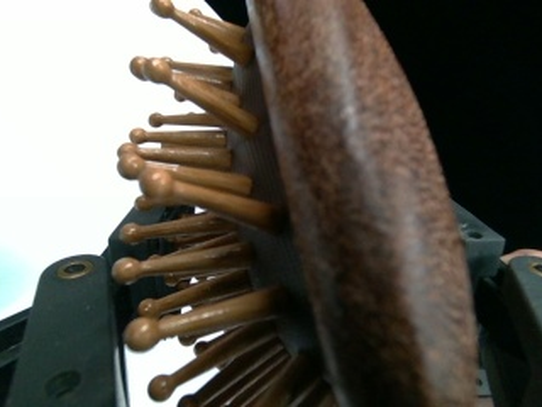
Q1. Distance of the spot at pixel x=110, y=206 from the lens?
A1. 25.2 cm.

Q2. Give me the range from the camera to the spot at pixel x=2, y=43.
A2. 26.5 cm.

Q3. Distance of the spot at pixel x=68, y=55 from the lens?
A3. 29.7 cm.

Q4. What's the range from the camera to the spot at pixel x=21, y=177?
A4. 22.5 cm.

